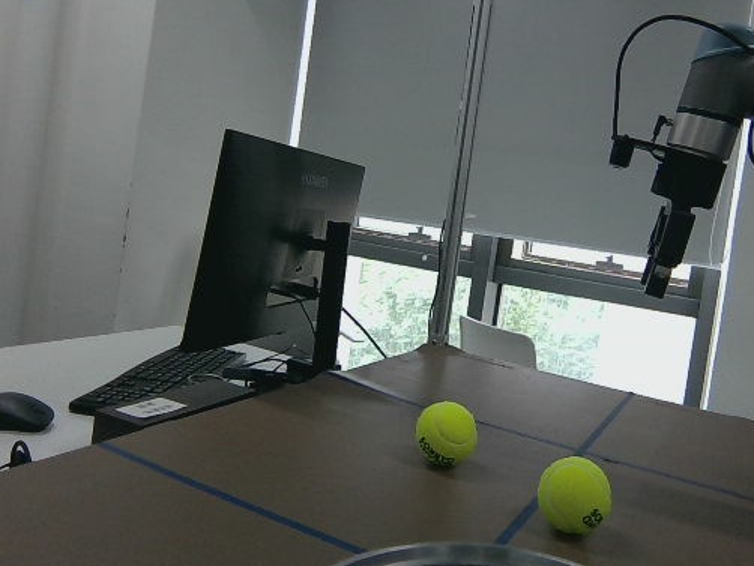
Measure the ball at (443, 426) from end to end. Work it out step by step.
Real size ≈ 6.7 cm
Edges: (432, 404), (460, 460)
Apparent size = sqrt((460 - 432)^2 + (460 - 404)^2) = 63 px
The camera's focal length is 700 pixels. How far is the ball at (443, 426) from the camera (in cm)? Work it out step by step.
Distance from the camera = focal length * real size / apparent size = 700 * 6.7 / 63 = 74.4 cm
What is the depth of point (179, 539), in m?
0.54
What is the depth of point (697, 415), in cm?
115.1
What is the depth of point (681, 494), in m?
0.79
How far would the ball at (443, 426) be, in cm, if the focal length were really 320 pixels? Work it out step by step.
Distance from the camera = focal length * real size / apparent size = 320 * 6.7 / 63 = 34.0 cm
